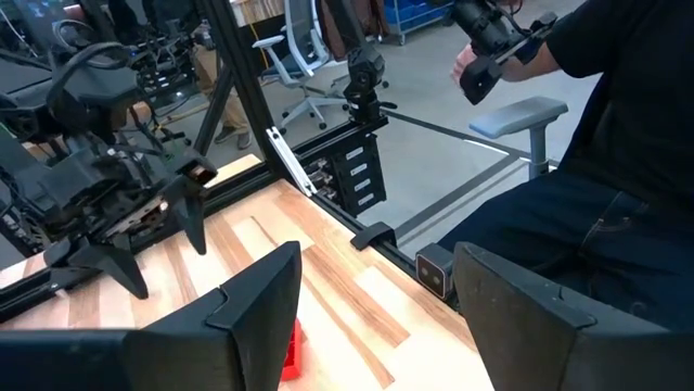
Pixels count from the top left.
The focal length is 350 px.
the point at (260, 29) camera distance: 411.1 centimeters
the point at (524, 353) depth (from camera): 7.1 centimeters
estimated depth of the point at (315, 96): 356.9 centimeters
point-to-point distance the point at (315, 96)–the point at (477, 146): 186.3 centimeters
